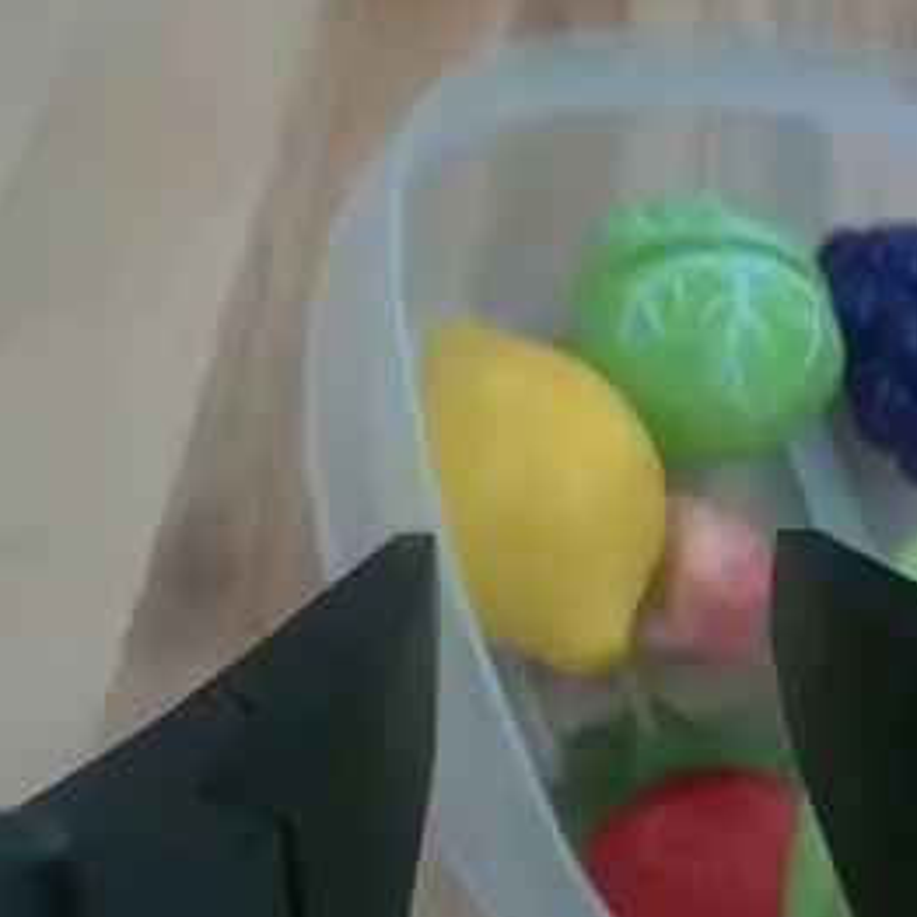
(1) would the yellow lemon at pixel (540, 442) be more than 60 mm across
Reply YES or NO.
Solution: NO.
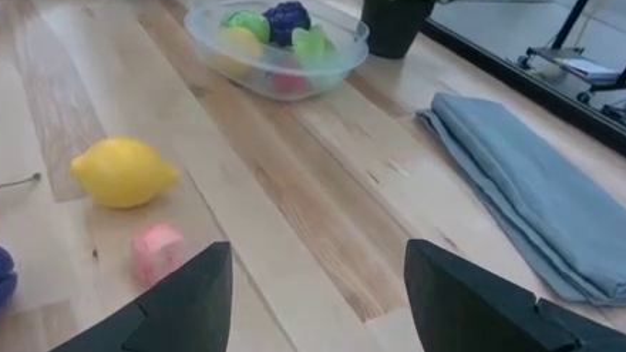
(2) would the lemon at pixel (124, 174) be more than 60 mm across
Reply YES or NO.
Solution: NO.
